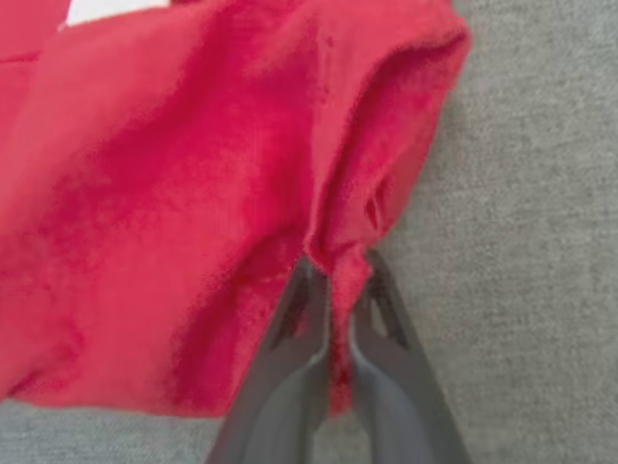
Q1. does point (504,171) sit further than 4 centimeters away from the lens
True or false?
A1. true

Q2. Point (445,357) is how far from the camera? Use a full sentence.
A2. The distance from the camera to point (445,357) is 9.6 centimeters.

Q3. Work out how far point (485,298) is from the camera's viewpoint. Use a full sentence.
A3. Along the camera's viewing axis, point (485,298) is 9.5 centimeters out.

